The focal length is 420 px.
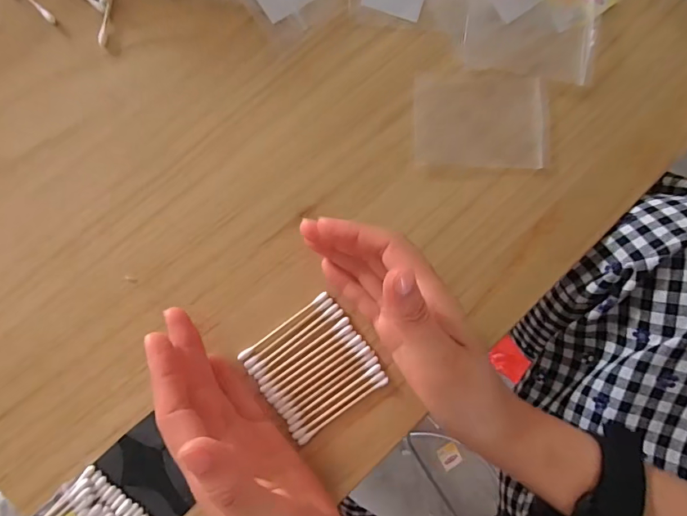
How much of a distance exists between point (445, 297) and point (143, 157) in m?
0.207

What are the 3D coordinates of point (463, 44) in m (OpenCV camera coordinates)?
(0.085, -0.151, 0.300)

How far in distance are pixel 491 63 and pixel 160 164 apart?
0.240 meters

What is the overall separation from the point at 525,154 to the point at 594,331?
13.8 cm

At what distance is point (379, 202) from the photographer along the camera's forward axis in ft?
0.944

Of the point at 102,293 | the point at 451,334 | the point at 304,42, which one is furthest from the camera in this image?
the point at 304,42

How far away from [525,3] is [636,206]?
0.169 m

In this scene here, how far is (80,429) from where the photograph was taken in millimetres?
255

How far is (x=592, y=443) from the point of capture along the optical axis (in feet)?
0.751

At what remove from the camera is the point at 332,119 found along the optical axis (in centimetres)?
29.1

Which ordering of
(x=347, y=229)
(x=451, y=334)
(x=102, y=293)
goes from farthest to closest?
(x=102, y=293), (x=347, y=229), (x=451, y=334)

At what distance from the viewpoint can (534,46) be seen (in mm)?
310

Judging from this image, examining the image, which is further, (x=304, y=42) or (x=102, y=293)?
(x=304, y=42)

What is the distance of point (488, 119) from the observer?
0.983 ft

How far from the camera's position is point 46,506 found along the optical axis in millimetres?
246

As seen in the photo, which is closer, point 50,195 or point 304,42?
point 50,195

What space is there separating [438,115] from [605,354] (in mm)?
211

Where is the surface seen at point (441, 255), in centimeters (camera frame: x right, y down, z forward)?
(6.7, -0.2, 29.1)

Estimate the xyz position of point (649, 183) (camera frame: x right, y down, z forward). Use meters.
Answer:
(0.222, -0.054, 0.308)

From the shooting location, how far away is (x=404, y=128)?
29.2 centimetres

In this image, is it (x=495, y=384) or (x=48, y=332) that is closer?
(x=495, y=384)

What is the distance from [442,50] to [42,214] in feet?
0.932

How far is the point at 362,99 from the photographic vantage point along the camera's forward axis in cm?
29.3
